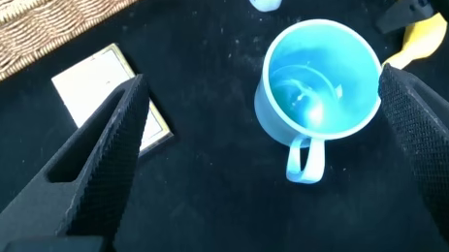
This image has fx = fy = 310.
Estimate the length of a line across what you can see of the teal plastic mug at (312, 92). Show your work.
Physical size ≈ 9.7 cm
Edge pixels: (273, 138), (360, 36)
Apparent size = √((360 − 273)² + (138 − 36)²) = 134 px
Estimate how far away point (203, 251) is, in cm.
24.9
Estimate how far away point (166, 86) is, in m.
0.288
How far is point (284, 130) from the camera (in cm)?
20.9
